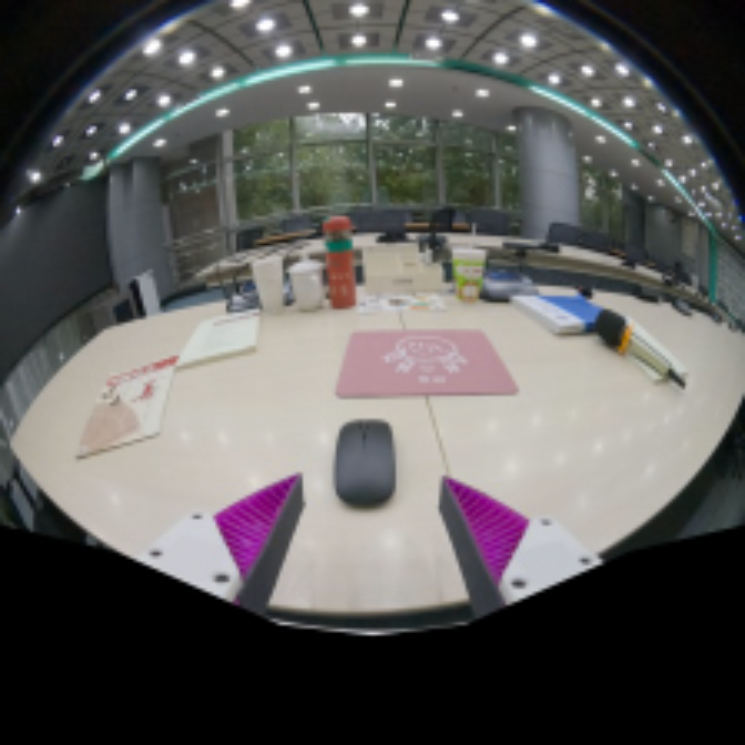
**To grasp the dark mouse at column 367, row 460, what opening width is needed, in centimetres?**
5.3 centimetres

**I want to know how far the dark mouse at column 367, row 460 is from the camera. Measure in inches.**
10.3 inches

